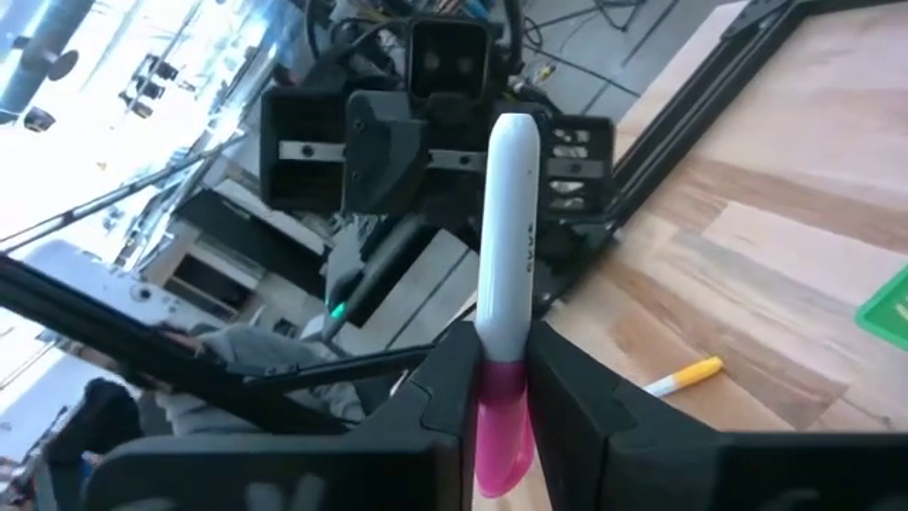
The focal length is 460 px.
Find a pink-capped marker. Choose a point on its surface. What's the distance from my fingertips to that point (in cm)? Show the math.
Where the fingertips would meet: pixel (500, 336), depth ~ 10.9 cm
Pink-capped marker: pixel (505, 444), depth ~ 10.2 cm
Ahead = object depth - fingertip depth = 10.2 - 10.9 = -0.7 cm
Right of the fingertips ~ 0.1 cm
Down from the fingertips ~ 2.3 cm
Total distance = sqrt(ahead**2 + right**2 + down**2) = sqrt((-0.7)**2 + 0.1**2 + 2.3**2) = 2.4 cm
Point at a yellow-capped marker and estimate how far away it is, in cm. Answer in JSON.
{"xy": [698, 371], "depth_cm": 35.2}
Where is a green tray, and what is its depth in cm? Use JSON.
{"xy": [881, 318], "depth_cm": 24.6}
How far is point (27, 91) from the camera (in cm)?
336.7
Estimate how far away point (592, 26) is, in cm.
340.8
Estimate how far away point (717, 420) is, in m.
0.331
